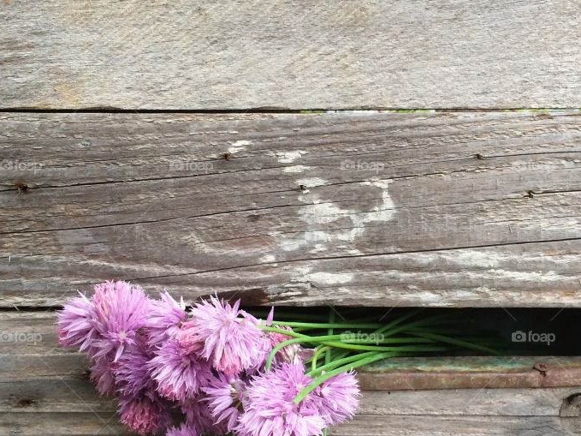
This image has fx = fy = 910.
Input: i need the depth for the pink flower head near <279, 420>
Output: 38.3 cm
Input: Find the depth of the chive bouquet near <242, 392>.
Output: 39.2 cm
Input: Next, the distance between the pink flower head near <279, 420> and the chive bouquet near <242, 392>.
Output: 2.2 cm
